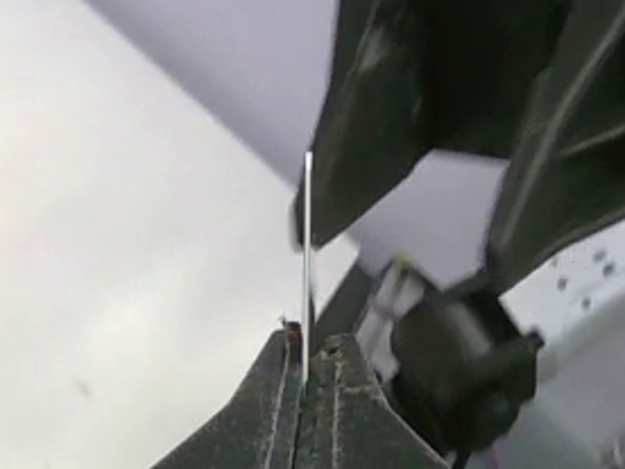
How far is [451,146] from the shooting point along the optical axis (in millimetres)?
281

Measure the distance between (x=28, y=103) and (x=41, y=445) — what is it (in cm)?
29.4

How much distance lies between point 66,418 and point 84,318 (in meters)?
0.076

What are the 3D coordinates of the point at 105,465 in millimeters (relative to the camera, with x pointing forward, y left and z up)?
(452, 104, -117)

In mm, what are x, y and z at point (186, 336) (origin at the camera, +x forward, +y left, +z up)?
(571, 79, -65)

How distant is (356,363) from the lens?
4.88 inches

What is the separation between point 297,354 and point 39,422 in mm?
349

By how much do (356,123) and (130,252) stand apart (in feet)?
1.251

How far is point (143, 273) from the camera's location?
1.935ft

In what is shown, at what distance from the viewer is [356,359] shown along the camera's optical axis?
0.417 ft

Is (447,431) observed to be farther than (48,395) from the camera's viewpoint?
Yes

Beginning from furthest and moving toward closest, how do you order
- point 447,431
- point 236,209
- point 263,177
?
point 263,177 > point 236,209 > point 447,431

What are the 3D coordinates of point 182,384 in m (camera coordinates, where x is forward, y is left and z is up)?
(0.537, 0.077, -0.090)

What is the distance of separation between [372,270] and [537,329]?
360 millimetres

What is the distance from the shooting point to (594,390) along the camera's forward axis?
835mm

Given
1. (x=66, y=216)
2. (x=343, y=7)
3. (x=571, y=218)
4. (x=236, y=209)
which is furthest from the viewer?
(x=236, y=209)

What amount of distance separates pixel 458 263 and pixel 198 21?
13.13 inches

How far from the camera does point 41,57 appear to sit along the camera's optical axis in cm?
70.5

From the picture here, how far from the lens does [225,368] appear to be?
22.60 inches

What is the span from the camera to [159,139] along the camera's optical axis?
732 millimetres

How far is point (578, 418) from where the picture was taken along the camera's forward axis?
84.7 cm

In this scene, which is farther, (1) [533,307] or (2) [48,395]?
(1) [533,307]

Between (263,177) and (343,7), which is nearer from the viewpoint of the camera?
(343,7)
